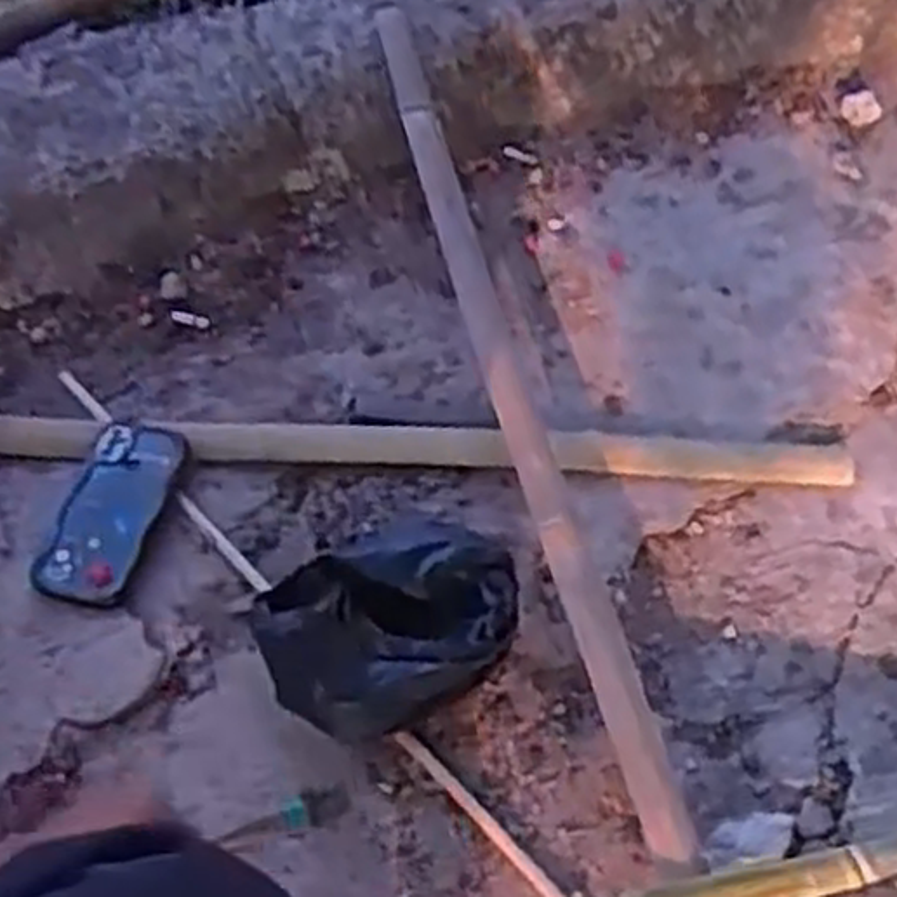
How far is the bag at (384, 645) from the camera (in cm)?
96.2
